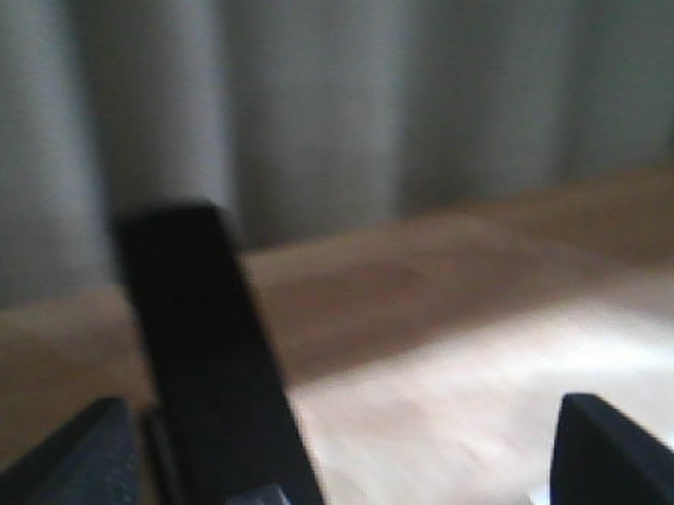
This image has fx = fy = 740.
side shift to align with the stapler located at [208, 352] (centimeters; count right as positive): -3.8
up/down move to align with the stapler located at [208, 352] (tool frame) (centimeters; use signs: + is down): 2.8
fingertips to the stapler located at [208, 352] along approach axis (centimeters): 8.4
